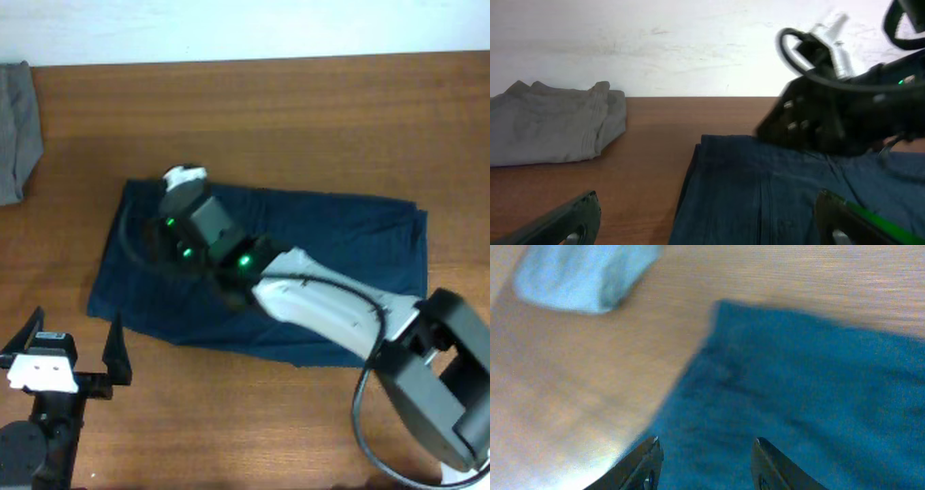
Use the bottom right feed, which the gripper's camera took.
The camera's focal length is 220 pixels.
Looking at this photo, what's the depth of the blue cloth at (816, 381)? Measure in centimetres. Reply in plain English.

The camera is separated from the blue cloth at (816, 381) by 17.8 centimetres.

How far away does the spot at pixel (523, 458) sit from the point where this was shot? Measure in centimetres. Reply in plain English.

Relative to the camera, the spot at pixel (523, 458) sits at a depth of 30.0 centimetres.

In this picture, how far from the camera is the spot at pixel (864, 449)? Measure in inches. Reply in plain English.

The range from the camera to the spot at pixel (864, 449) is 5.9 inches.

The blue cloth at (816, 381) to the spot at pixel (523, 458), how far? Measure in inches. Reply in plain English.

The real-world distance between the blue cloth at (816, 381) and the spot at pixel (523, 458) is approximately 15.0 inches.

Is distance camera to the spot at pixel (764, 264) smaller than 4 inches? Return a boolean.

false

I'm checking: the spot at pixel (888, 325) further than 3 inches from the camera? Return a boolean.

true

